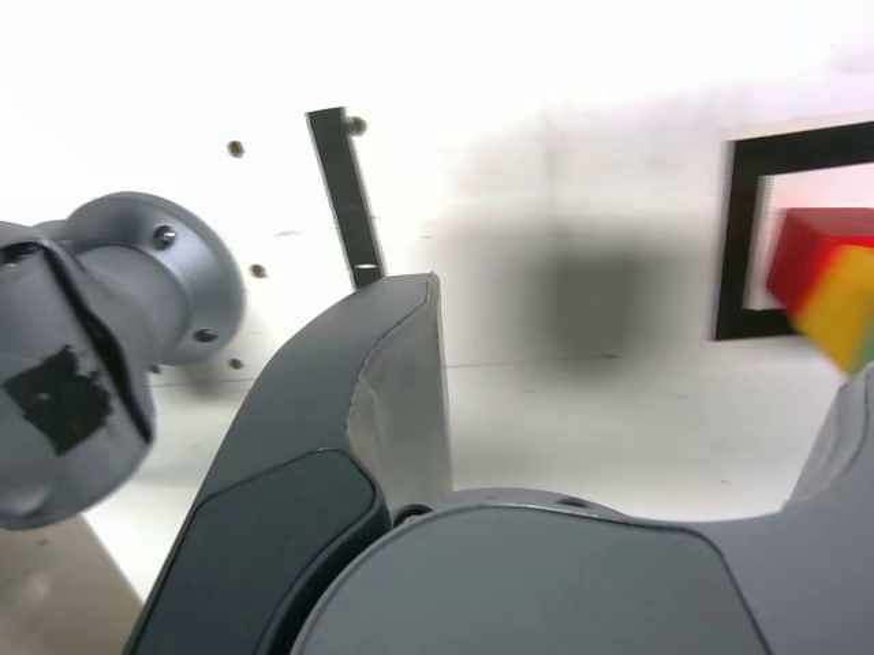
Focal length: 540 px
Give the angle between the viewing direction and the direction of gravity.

31°

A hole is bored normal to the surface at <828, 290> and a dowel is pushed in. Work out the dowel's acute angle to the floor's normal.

84°

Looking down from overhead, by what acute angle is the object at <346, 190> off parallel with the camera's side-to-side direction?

79°

